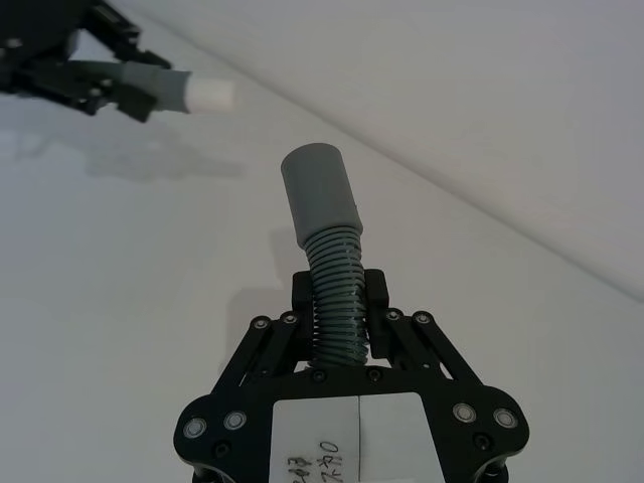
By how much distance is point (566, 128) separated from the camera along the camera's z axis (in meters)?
0.296

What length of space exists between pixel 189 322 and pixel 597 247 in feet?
1.115

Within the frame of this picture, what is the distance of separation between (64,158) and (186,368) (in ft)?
0.706

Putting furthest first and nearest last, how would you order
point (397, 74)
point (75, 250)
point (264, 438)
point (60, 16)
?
1. point (397, 74)
2. point (75, 250)
3. point (60, 16)
4. point (264, 438)

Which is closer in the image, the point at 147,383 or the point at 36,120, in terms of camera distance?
the point at 147,383

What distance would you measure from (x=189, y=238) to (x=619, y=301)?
337mm

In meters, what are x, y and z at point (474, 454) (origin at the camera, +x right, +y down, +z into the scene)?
(0.035, 0.050, 0.092)

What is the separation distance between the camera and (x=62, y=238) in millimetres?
275

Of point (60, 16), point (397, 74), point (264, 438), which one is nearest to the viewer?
point (264, 438)

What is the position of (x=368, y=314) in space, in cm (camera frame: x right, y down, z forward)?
(1.7, 2.8, 15.4)

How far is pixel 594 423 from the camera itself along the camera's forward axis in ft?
0.811

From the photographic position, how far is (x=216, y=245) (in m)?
0.290

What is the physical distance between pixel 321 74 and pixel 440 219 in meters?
0.181

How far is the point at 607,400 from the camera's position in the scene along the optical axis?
0.258 meters

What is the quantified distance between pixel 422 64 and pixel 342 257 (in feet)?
0.774

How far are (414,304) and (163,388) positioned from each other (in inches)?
6.71

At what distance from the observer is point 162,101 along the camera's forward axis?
0.222 m

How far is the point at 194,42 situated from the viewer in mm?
447

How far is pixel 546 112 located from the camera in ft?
0.973

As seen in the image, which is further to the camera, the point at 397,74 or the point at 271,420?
the point at 397,74

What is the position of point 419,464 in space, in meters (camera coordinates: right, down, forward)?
(0.022, 0.051, 0.089)

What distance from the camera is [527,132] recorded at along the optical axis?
1.030 feet

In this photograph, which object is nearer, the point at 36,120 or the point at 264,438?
the point at 264,438
